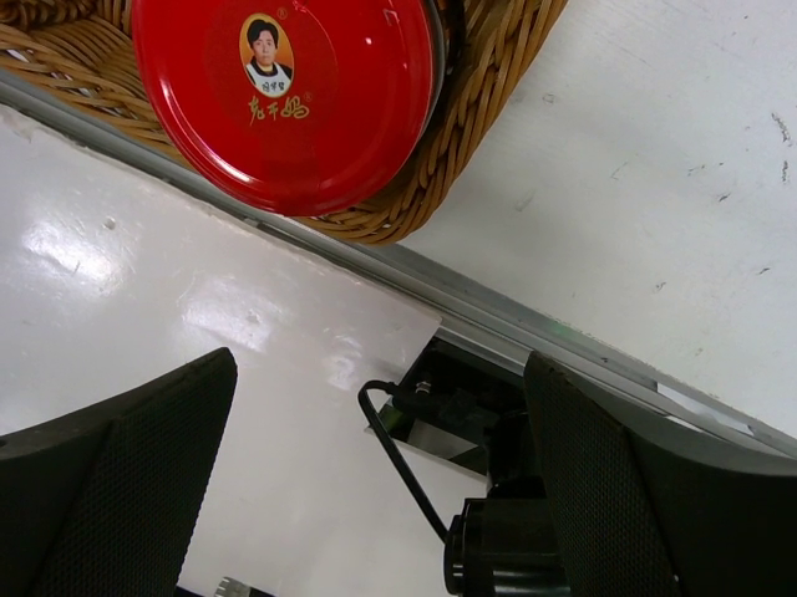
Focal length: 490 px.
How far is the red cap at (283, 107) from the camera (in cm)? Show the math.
Physical size ≈ 6.2 cm
Edge pixels: (155, 107), (430, 107)
Size in pixels = 430 - 155 = 275 px
Depth = focal length * physical size / size in pixels = 490 * 6.2 / 275 = 11.0 cm
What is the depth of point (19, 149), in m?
0.288
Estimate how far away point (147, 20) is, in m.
0.099
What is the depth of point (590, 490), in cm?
9.5
